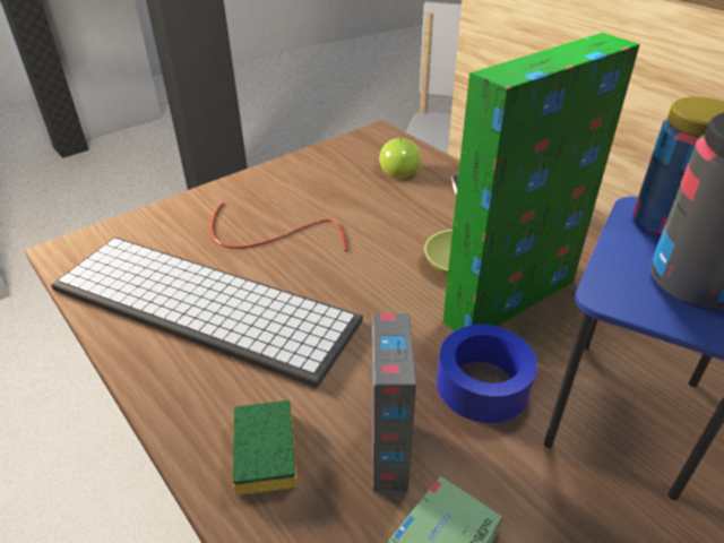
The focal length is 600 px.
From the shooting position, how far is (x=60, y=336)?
2.01 metres

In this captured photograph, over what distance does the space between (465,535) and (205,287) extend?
0.49 metres

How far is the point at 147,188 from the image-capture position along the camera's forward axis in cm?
274.5

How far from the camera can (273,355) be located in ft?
2.46

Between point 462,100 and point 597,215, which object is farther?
point 462,100

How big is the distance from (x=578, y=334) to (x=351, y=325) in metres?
0.32

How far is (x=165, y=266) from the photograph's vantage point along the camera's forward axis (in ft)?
2.92

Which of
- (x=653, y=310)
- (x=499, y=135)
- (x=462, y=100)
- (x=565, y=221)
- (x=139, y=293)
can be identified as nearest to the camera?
(x=653, y=310)

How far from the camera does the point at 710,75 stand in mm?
970

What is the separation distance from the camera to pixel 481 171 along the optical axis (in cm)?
64.2

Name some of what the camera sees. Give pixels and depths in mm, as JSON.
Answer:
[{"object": "box", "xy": [532, 174], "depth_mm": 671}, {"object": "sponge", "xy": [263, 448], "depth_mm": 634}]

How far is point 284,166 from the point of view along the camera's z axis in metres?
1.15

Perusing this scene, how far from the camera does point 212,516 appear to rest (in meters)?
0.60

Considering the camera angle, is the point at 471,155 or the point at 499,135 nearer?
the point at 499,135

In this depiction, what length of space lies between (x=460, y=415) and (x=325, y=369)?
171 millimetres

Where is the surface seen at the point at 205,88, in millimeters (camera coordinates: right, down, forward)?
(-563, -656, 2166)

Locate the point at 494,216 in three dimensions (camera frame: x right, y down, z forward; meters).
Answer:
(0.148, -0.061, 0.670)

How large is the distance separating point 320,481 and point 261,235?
0.46 meters
